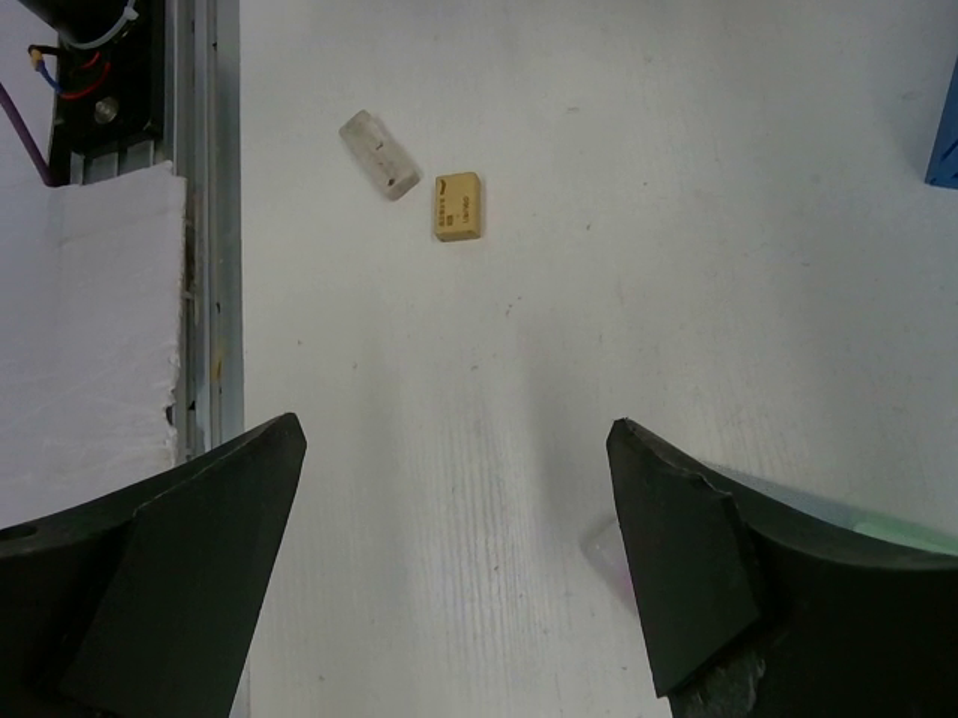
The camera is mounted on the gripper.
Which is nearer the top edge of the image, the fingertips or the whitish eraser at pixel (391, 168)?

The whitish eraser at pixel (391, 168)

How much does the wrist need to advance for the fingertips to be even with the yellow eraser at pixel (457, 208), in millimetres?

Roughly 169 mm

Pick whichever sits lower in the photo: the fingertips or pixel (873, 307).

The fingertips

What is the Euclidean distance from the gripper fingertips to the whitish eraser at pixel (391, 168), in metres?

Roughly 0.213 m

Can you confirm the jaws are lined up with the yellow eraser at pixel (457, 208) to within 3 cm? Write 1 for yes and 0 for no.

0

